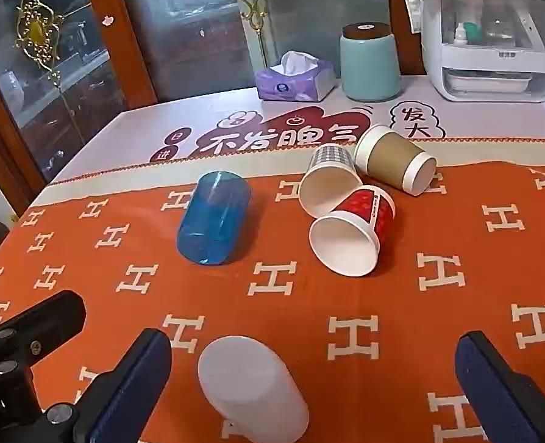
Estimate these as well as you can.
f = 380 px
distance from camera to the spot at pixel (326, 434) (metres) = 0.264
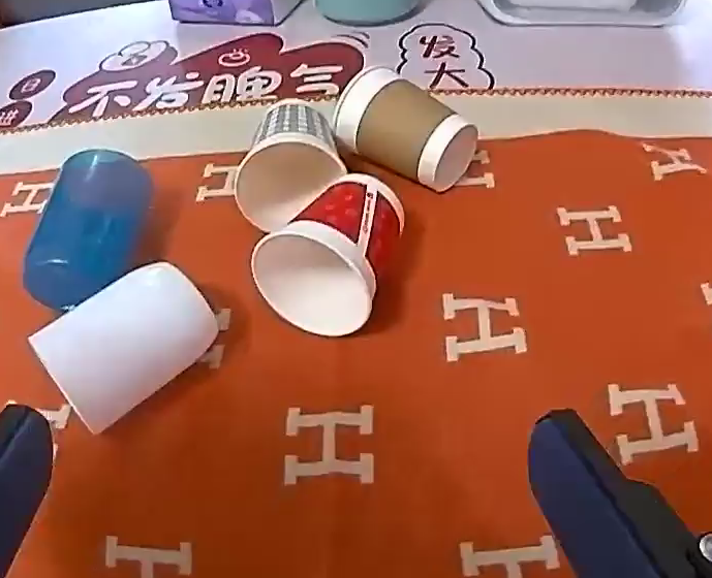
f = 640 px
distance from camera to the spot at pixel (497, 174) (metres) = 0.466
